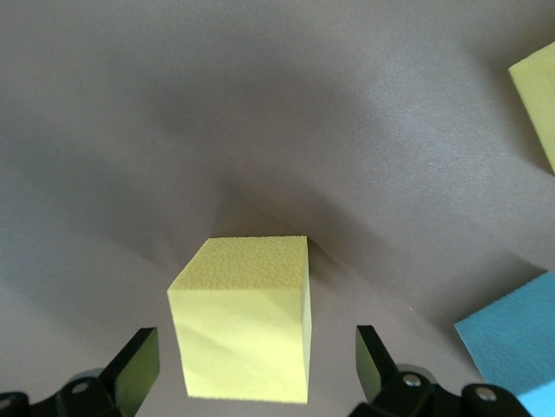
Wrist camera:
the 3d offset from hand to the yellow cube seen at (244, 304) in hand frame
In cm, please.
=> I'd say 0.5 centimeters to the left, 2.0 centimeters up and 1.3 centimeters back.
